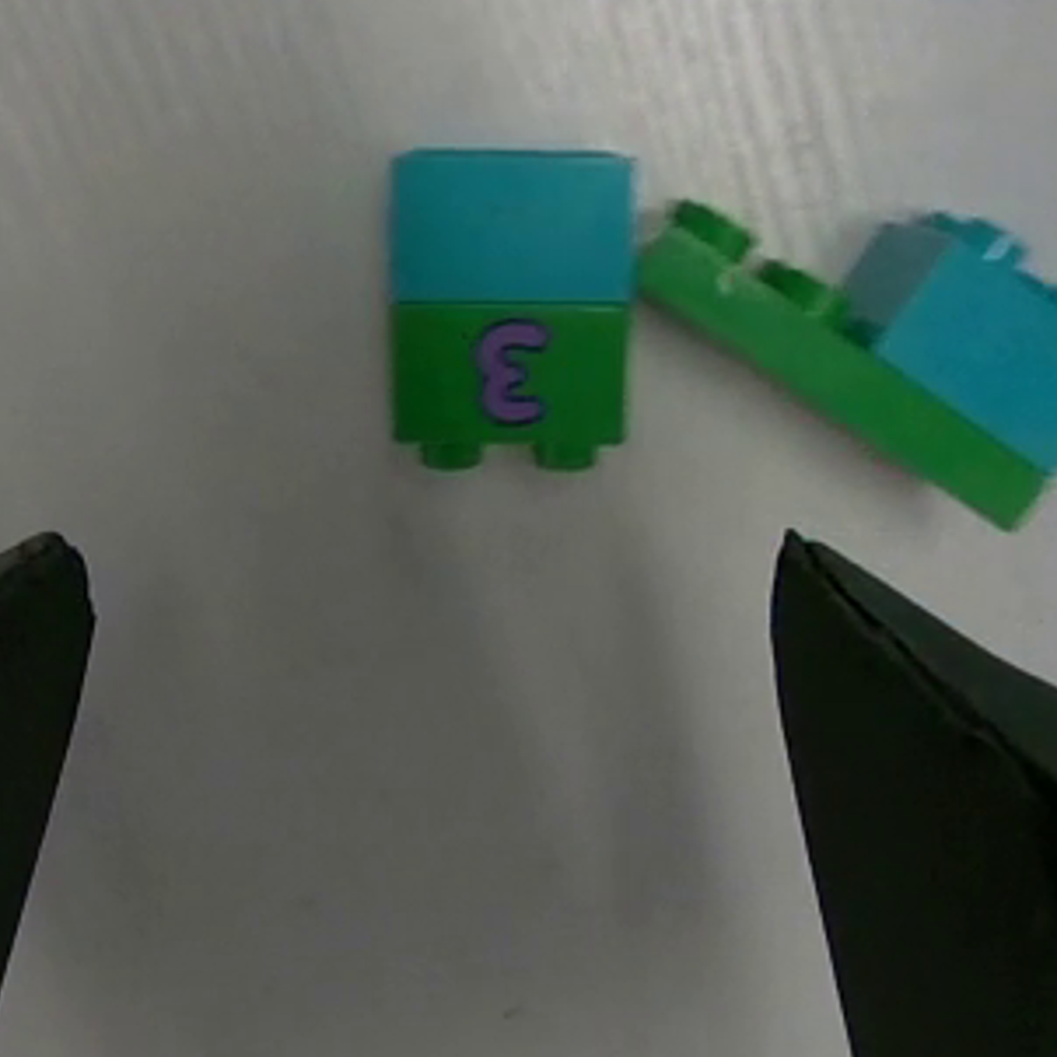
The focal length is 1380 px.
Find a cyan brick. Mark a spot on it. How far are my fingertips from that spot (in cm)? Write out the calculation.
Where the fingertips would meet: pixel (425, 569), depth ≈ 14.9 cm
Cyan brick: pixel (488, 222), depth ≈ 17.8 cm
Forward = object depth − fingertip depth = 17.8 − 14.9 = 2.9 cm
Right of the fingertips ≈ 0.7 cm
Down from the fingertips ≈ -4.2 cm
Straight-line distance = √(forward² + right² + down²) = √(2.9² + 0.7² + (-4.2)²) = 5.2 cm
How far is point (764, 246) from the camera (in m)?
0.210
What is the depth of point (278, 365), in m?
0.214
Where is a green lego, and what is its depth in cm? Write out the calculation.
Location: (768, 309)
Opposite edges: (655, 235), (1038, 493)
Span in pixels = √((1038 − 655)² + (493 − 235)²) = 462 px
Real span ≈ 6.3 cm
Distance from the camera = focal length × real span / span in pixels = 1380 × 6.3 / 462 = 18.8 cm
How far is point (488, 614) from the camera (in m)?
0.222
